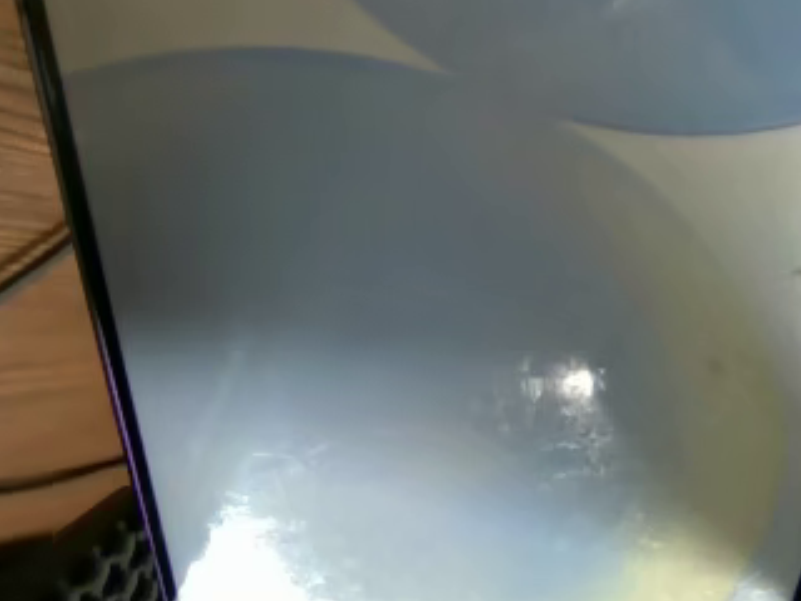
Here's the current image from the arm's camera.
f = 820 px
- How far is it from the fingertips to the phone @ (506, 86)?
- Close to 55 millimetres.
